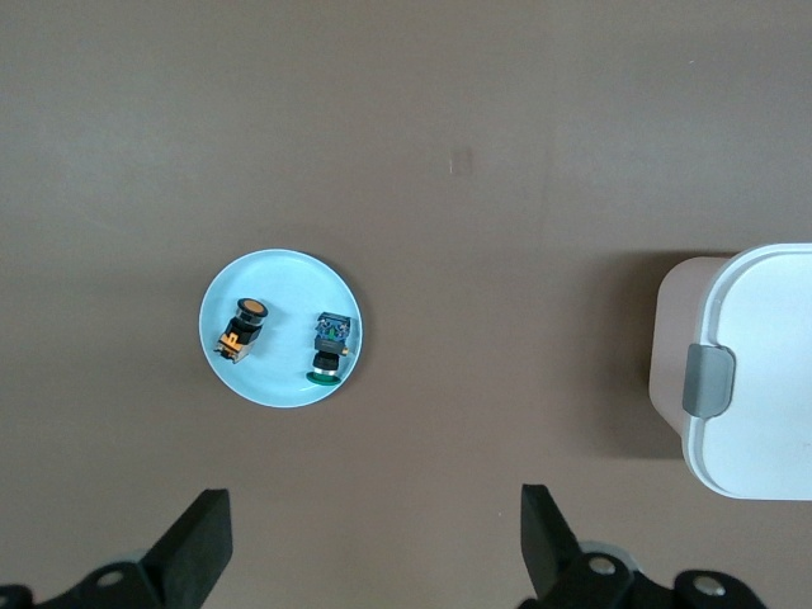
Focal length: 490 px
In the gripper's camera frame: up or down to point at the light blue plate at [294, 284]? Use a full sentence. In this camera frame, the fingers aim at the light blue plate at [294, 284] once they move up.
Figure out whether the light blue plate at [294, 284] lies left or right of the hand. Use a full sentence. Aligning the TCP with the light blue plate at [294, 284] requires a shift to the left.
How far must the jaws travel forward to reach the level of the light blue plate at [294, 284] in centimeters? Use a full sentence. In the gripper's forward direction, the gap from the tips to the light blue plate at [294, 284] measures 40.2 cm.
